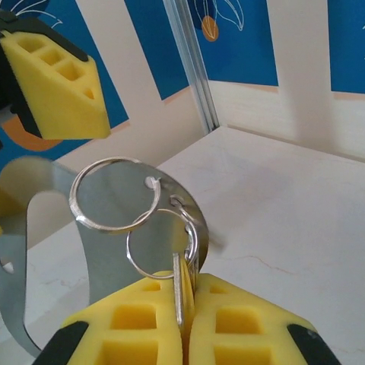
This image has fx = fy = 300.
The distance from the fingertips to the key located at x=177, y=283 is 2.3 centimetres.
